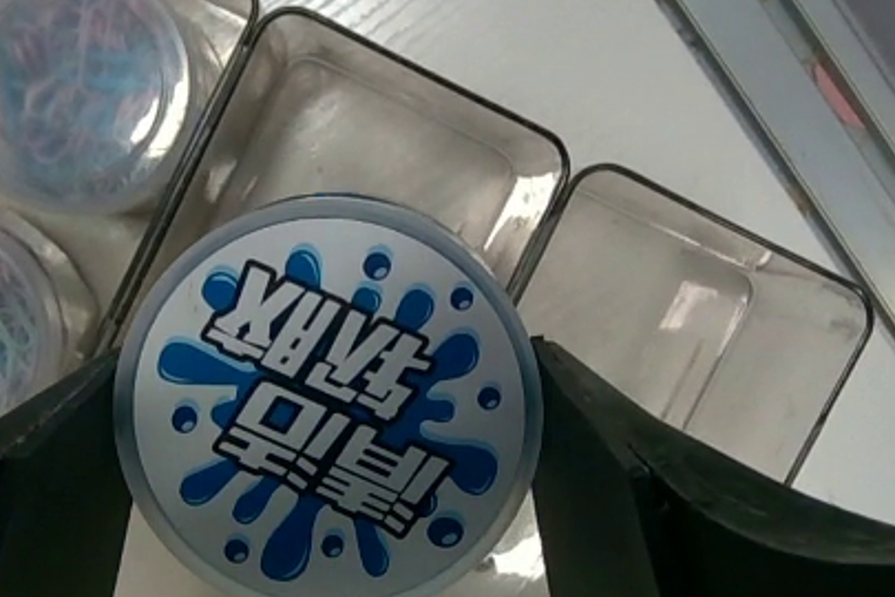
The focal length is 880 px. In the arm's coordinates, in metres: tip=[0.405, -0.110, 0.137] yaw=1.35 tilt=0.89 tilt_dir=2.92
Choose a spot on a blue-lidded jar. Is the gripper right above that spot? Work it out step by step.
Blue-lidded jar: pixel (328, 390)
Going straight down, the gripper lands at: (333, 365)
Gap right in the picture ≈ 0.001 m
Gap up in the picture ≈ 0.000 m
Picture right, in the arm's axes = (cos(yaw), sin(yaw)) = (cos(1.35), sin(1.35)) = (0.219, 0.976)
Picture up, in the arm's axes = (-sin(yaw), cos(yaw)) = (-0.976, 0.219)
Move = gap right · picture right + gap up · picture up = 0.001 · (0.219, 0.976) + 0.000 · (-0.976, 0.219) = (0.000, 0.001) m
Goal = tip + move = (0.405, -0.110) + (0.000, 0.001) = (0.405, -0.109) m
Length of the move = √(0.000² + 0.001²) = 0.001 m
Lined up (within 0.02 m)? 0.001 < 0.02, so yes
